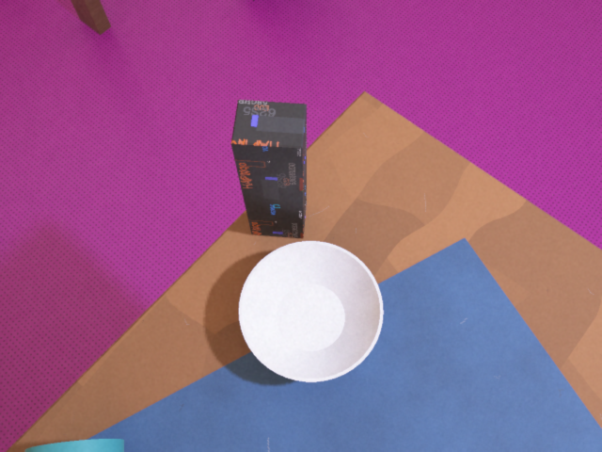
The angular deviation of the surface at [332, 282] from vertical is 45 deg.
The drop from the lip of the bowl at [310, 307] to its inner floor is 0.8 inches.
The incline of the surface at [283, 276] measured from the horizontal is 45 deg.
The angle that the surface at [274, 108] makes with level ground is 0 deg.
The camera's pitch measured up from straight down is 24 deg.
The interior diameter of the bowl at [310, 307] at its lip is 3.3 inches.
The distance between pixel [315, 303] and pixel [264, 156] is 4.5 inches.
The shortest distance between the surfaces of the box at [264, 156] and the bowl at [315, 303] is 0.5 inches.
